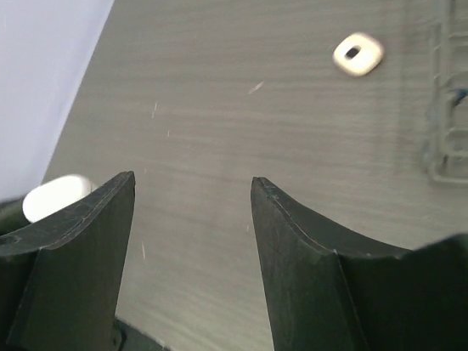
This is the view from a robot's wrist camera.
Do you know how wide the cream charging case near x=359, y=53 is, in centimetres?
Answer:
Looks like 5.1 centimetres.
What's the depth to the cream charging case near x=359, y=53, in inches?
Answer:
The cream charging case near x=359, y=53 sits about 15.8 inches away.
